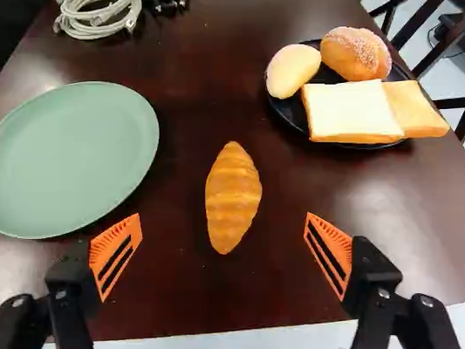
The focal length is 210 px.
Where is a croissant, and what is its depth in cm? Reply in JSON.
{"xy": [233, 198], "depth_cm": 22.7}
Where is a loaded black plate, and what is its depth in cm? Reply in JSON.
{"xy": [286, 109], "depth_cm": 33.1}
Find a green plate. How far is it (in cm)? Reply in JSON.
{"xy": [64, 160], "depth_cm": 29.5}
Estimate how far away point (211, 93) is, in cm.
36.1
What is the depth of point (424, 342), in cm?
8.5
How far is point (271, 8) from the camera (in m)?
0.49
